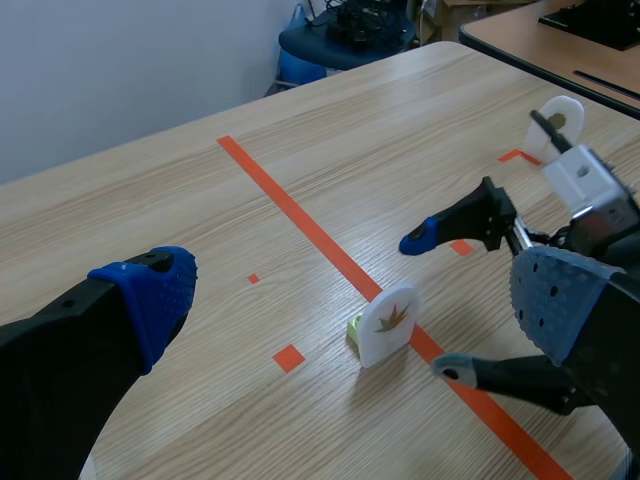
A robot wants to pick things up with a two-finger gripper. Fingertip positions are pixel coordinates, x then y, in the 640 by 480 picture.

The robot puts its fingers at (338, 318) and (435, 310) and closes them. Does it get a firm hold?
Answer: Yes

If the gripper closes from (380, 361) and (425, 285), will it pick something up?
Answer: No

